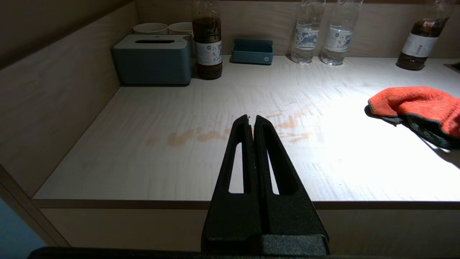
Determine the 3D coordinates of the brown stain in the camera frame, defined as x forward, y right, z down, and express them in cm. Answer: (40.5, -9.3, 1.2)
so where's the white care label relative to the camera? x, y, z please, in cm, axes x forward, y right, z down. Answer: (53.0, -4.9, -18.7)
